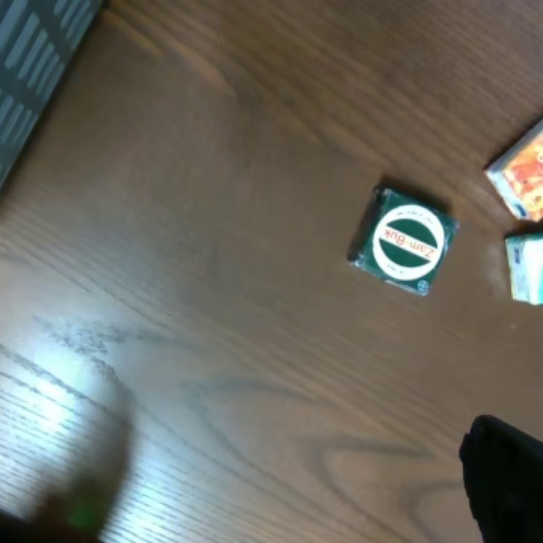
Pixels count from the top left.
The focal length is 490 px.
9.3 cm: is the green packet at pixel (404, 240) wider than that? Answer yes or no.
No
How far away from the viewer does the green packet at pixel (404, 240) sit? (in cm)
36
